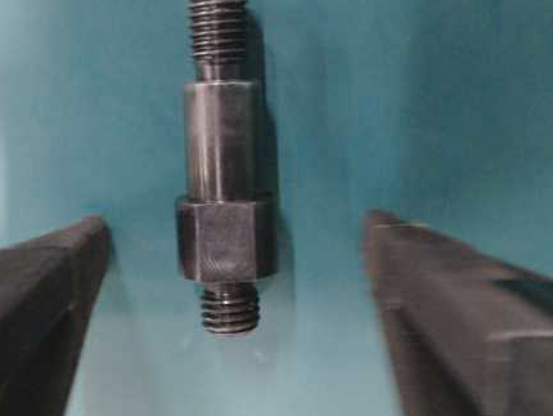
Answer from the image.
Q1. If you measured straight from pixel 283,193 to the shaft at 221,165 with a ruler, what would you get?
(A) 45 mm (B) 21 mm
A1. B

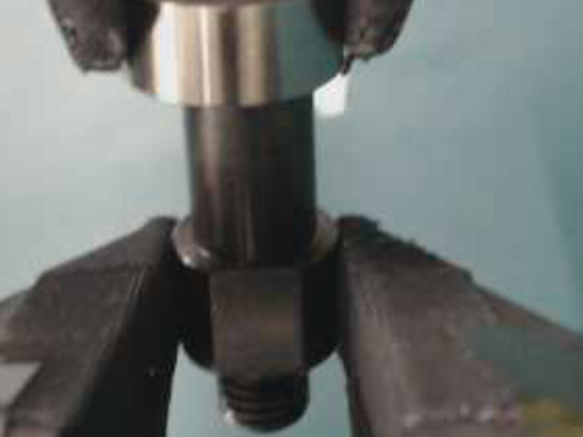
Q2. If you measured straight from pixel 265,184 to the dark shaft at 248,169 with a ruler, what would you get? A rough figure will do.
A2. 3 mm.

